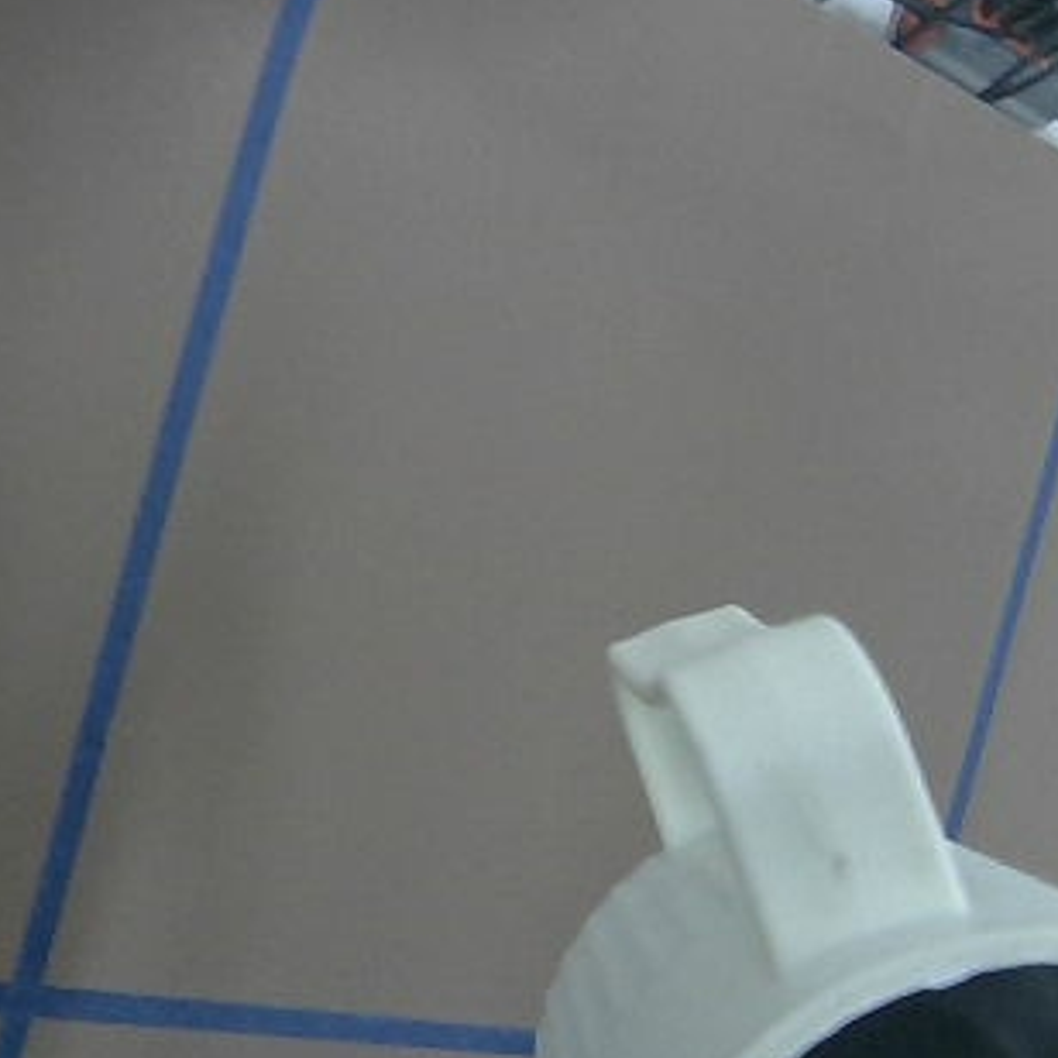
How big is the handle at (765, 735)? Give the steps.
Real span ≈ 3.7 cm
Endpoints: (721, 612), (840, 941)
Apparent span = √((840 − 721)² + (941 − 612)²) = 350 px
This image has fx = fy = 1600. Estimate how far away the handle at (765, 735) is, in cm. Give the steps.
Distance = focal length × real span ÷ apparent span = 1600 × 3.7 ÷ 350 = 16.9 cm
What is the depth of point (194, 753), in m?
0.51
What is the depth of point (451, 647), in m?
0.55
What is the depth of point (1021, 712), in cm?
71.5
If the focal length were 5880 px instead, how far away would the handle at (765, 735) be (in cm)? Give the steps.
Distance = focal length × real span ÷ apparent span = 5880 × 3.7 ÷ 350 = 62.2 cm
